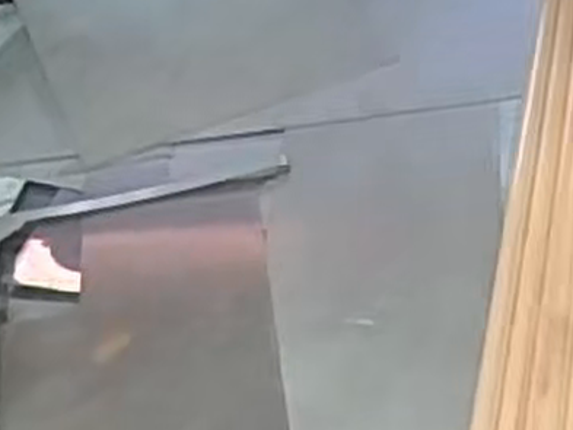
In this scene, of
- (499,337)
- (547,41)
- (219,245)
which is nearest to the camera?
(499,337)

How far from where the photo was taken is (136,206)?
4.913ft

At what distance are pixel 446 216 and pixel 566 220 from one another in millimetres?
147

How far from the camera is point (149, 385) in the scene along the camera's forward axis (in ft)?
4.23

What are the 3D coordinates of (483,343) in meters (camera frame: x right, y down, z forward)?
(0.219, 0.143, 1.283)

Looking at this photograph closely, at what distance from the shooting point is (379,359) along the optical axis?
4.293 ft

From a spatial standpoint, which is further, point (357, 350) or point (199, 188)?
point (199, 188)

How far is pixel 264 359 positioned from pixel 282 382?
0.04 m

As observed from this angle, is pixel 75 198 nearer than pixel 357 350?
No

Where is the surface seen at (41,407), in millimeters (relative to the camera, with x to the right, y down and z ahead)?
(-267, 211, 1297)

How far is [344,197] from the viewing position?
58.20 inches

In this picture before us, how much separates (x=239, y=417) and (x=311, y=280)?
0.20 m

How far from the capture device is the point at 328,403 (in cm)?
126.6

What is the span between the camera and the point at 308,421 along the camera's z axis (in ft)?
4.08

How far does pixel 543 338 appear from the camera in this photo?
1267 mm

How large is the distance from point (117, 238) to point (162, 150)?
7.29 inches

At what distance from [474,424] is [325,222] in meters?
0.36

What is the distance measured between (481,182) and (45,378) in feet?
1.89

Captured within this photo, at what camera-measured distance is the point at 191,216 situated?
148.2 centimetres

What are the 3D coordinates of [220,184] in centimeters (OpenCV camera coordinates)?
(-8.4, -3.9, 151.7)

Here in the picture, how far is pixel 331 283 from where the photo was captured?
137.8 centimetres

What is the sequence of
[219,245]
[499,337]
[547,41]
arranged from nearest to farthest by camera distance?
[499,337] < [219,245] < [547,41]
